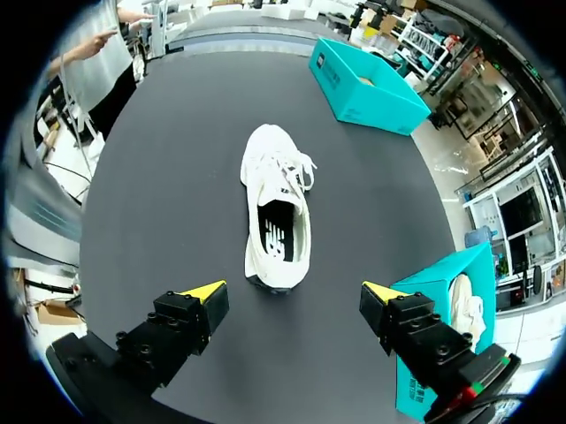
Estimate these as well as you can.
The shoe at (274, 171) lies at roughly 24 centimetres from the camera.
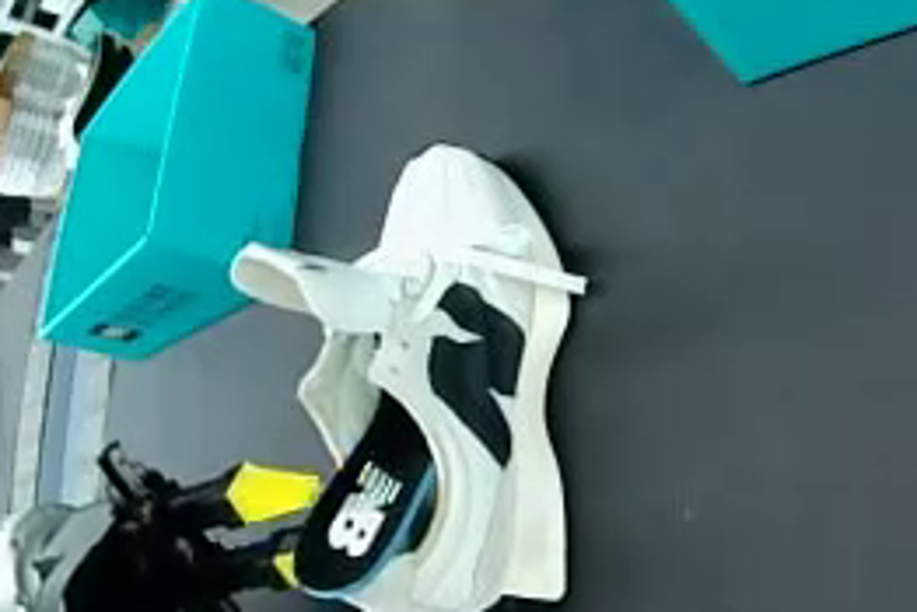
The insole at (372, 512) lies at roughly 33 centimetres from the camera.
